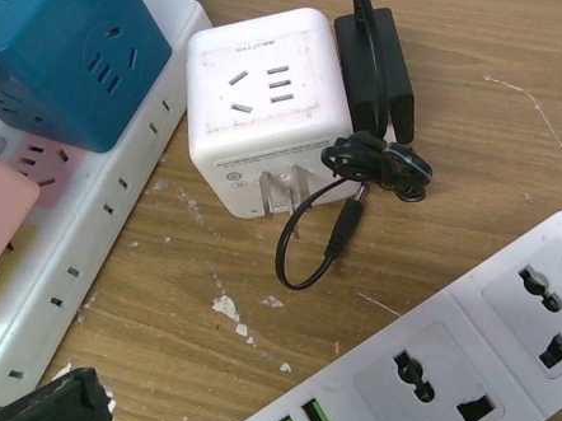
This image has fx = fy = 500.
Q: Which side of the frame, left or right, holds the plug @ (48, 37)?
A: left
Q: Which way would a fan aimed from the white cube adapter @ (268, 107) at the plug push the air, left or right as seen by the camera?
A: left
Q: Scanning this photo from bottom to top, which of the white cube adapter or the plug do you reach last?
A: the plug
